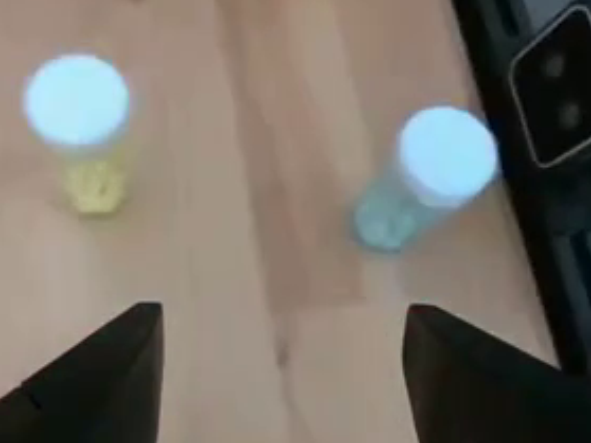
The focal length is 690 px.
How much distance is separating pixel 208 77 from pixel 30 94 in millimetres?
92

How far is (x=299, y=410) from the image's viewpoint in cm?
21.9

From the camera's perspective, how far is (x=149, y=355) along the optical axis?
0.305 feet

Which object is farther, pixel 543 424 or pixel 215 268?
pixel 215 268

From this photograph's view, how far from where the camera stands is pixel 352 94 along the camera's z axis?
262 mm

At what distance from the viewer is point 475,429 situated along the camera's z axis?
0.081 metres

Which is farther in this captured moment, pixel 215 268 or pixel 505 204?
pixel 505 204

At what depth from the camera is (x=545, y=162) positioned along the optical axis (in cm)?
24.3

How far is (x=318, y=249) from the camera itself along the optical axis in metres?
0.239

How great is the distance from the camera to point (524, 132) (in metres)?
0.259

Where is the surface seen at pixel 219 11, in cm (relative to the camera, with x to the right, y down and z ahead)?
(-3.0, -8.0, 26.2)

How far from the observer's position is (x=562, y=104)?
233mm

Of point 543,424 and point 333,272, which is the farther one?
point 333,272

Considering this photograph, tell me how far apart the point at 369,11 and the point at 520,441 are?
0.229 metres

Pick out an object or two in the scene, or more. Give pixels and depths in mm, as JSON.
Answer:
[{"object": "greenish bottle", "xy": [437, 172], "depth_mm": 187}, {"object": "yellowish bottle", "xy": [81, 126], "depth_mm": 171}]

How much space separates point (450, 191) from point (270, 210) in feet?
0.240

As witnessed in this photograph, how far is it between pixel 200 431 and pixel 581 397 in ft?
0.505

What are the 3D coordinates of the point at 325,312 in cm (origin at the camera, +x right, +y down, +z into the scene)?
(0.9, 3.1, 23.2)
